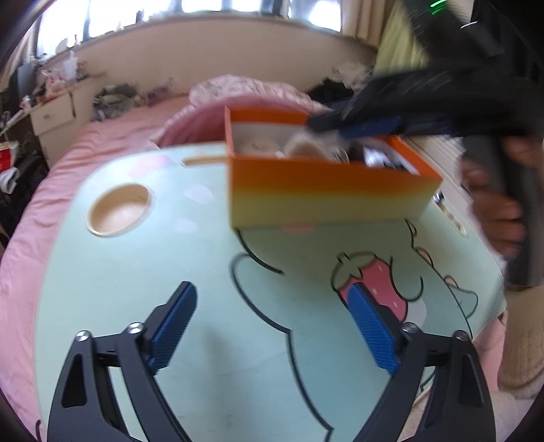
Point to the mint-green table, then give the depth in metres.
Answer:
(136, 272), 0.134 metres

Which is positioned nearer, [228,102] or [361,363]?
[361,363]

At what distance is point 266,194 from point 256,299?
7.6 centimetres

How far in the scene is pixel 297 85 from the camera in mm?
1283

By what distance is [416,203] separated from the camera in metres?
0.204

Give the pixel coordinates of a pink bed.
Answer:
(44, 204)

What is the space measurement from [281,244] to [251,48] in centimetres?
146.6

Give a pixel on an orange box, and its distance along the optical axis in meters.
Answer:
(323, 190), 0.164 meters

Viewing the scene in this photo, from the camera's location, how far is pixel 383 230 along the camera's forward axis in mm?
203

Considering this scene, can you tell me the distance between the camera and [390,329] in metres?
0.066

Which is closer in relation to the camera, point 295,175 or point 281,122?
point 295,175

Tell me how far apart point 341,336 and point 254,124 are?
24.2cm

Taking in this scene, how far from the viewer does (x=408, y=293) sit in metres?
0.152

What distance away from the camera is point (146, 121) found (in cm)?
81.6

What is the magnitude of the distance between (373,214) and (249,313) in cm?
16.0

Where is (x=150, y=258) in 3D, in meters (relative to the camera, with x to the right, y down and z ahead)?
(-0.095, 0.024, 0.145)

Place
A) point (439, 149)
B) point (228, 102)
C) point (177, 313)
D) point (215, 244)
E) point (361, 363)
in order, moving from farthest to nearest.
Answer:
point (439, 149), point (228, 102), point (215, 244), point (361, 363), point (177, 313)

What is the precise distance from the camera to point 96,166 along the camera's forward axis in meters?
0.535

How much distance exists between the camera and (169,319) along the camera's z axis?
74 millimetres

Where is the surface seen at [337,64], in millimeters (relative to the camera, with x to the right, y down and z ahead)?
(501, -1226, 1169)
